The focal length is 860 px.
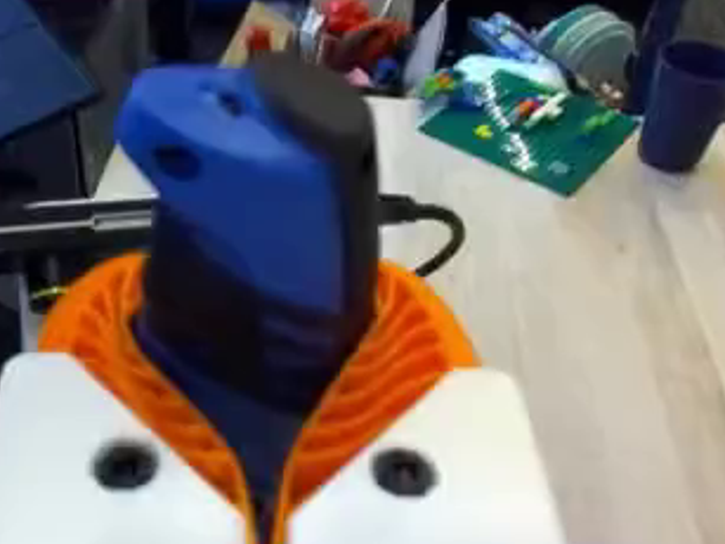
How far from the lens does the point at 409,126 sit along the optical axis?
0.87m

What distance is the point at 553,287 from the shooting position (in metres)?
0.72

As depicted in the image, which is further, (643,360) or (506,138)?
(506,138)

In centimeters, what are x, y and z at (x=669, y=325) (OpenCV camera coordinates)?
(22.9, 3.9, 69.8)

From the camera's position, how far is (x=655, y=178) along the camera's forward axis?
842mm

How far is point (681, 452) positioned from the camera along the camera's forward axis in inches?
24.05

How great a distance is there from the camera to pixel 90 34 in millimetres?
1598

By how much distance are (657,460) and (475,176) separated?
31.5 cm

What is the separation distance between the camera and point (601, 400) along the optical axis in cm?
63.6

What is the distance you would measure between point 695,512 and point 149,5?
61.31 inches

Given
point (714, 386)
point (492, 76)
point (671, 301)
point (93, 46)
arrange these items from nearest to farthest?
point (714, 386)
point (671, 301)
point (492, 76)
point (93, 46)

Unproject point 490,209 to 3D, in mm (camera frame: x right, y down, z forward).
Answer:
(110, -56, 786)

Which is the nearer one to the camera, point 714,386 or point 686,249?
point 714,386

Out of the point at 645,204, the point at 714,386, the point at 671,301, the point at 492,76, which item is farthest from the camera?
the point at 492,76

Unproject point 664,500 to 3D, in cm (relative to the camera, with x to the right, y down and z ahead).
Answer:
(18.6, 14.2, 58.0)

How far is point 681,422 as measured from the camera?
24.80 inches

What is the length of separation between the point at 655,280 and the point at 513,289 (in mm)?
118

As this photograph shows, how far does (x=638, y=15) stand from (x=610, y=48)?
1.18 metres

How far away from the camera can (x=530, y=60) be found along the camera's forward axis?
1.03 metres

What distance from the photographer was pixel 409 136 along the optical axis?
86.3cm

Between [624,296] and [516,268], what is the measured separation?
0.08 metres

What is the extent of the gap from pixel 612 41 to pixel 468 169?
41.2 centimetres

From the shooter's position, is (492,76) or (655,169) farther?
(492,76)
